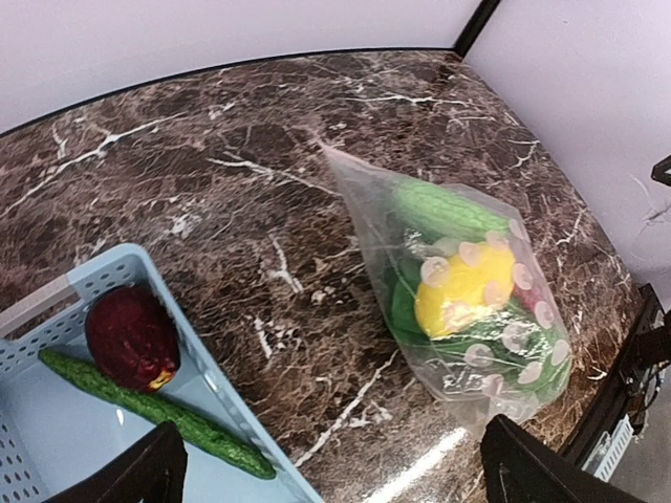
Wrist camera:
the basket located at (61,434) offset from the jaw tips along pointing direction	7.8 cm.
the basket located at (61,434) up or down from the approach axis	Down.
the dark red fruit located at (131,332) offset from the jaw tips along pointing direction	12.2 cm.
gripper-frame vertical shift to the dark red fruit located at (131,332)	Down by 5.8 cm.
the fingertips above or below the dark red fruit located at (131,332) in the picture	Below.
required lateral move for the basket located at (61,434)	Left.
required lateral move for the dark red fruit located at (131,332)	Left.
